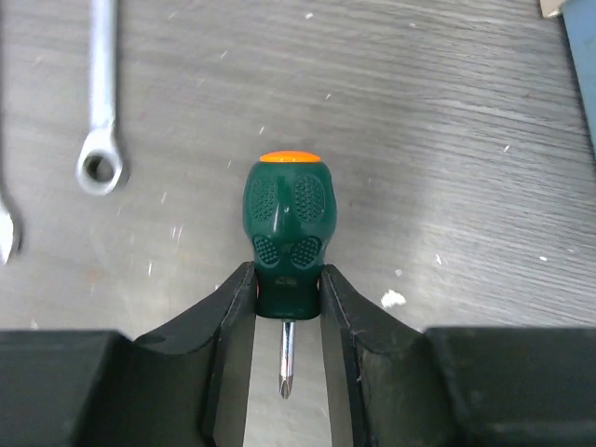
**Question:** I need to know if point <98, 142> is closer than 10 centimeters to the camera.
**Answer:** No.

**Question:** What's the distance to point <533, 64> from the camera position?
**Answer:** 15.1 centimeters.

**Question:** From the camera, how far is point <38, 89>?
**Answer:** 17.2 centimeters.

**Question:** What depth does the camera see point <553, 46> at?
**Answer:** 15.0 centimeters.

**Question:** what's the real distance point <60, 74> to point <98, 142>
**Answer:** 3.9 centimeters.

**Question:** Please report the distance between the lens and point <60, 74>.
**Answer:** 17.0 centimeters.

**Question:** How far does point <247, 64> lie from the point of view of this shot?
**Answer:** 16.2 centimeters.

